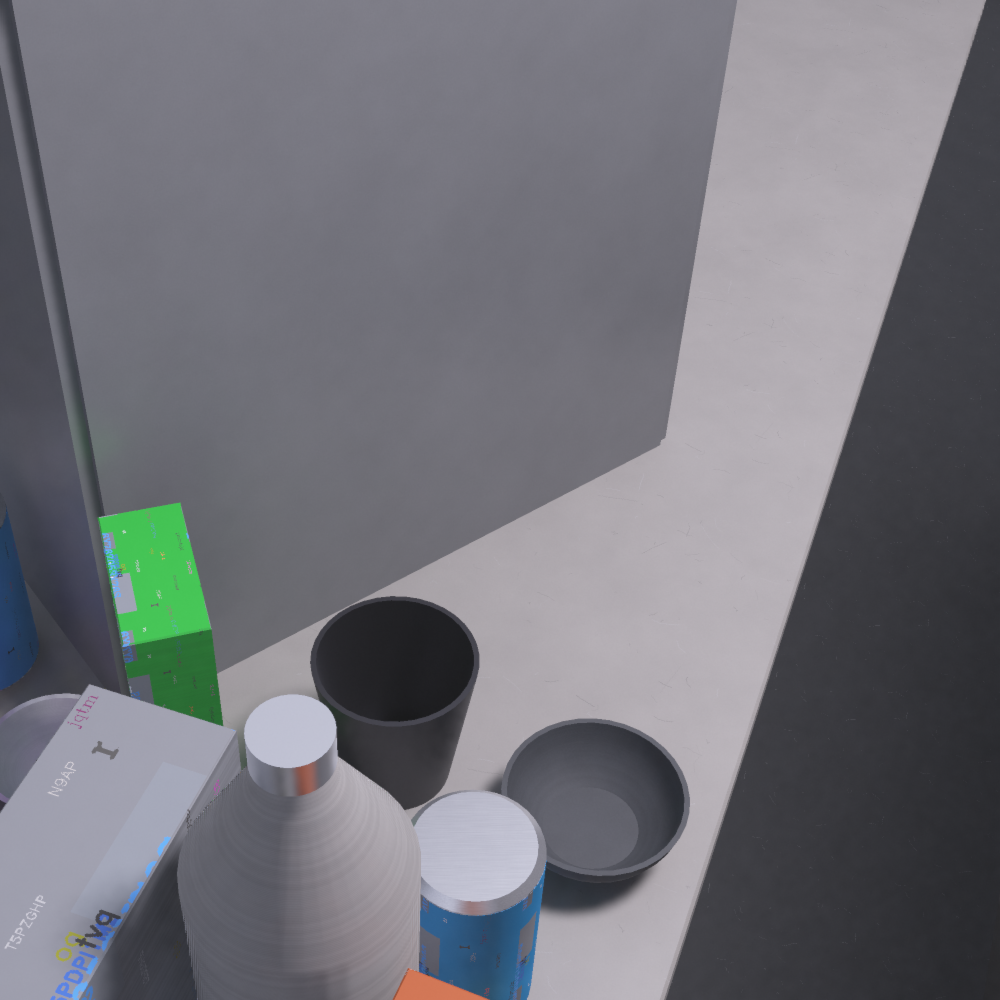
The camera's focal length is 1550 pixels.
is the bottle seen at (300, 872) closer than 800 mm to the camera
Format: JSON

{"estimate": true}

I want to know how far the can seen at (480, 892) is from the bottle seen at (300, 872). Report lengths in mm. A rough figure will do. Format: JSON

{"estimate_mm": 180}

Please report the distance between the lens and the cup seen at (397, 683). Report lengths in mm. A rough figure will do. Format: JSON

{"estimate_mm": 881}

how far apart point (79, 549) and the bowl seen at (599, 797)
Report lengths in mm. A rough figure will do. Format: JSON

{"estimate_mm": 314}

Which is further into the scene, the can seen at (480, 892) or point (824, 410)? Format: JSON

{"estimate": "point (824, 410)"}

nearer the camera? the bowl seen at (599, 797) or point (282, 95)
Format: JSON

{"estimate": "point (282, 95)"}

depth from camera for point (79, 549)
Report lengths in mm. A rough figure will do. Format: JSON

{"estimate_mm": 824}

